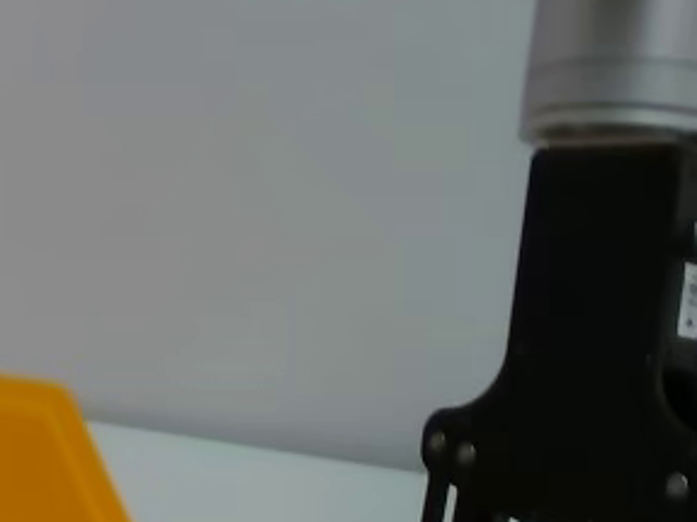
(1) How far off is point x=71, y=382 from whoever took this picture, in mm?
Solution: 845 mm.
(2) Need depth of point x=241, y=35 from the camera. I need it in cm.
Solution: 79.8 cm.
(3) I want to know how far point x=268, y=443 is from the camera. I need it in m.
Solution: 0.836 m.
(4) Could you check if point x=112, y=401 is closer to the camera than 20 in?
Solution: No.
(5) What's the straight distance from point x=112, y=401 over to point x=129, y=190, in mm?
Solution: 124 mm.
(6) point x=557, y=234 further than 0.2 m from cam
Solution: Yes.
